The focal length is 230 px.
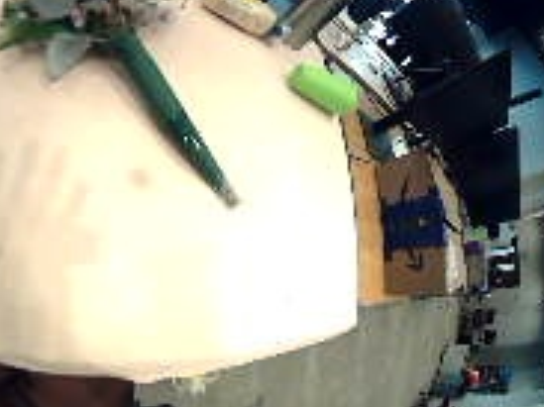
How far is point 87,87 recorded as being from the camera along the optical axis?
179 mm

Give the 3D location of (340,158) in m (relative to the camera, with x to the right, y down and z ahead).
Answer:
(0.124, -0.080, 0.419)

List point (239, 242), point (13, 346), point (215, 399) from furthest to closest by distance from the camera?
1. point (215, 399)
2. point (239, 242)
3. point (13, 346)

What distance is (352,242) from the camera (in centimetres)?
38.3

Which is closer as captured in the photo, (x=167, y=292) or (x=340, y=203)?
(x=167, y=292)

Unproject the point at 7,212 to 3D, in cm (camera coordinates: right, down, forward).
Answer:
(-20.8, -0.1, 10.5)

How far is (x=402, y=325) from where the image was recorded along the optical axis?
5.997 feet

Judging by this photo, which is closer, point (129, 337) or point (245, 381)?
point (129, 337)

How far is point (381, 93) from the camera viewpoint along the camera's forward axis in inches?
32.97

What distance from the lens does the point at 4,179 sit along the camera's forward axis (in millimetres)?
108

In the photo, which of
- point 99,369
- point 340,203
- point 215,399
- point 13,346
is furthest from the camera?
point 215,399

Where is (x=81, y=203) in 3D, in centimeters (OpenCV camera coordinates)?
(-15.6, -0.4, 14.9)

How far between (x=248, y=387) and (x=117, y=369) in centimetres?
122.4

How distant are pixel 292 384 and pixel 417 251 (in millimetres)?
1186

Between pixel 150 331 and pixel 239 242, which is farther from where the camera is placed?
pixel 239 242

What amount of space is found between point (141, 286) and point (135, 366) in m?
0.073

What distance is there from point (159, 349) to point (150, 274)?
69mm

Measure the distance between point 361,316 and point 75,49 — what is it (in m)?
1.958

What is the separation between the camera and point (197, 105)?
25.5cm

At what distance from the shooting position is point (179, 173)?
214 mm

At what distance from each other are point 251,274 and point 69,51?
0.329 meters

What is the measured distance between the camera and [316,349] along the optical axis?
135.9 centimetres

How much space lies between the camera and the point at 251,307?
22.8cm
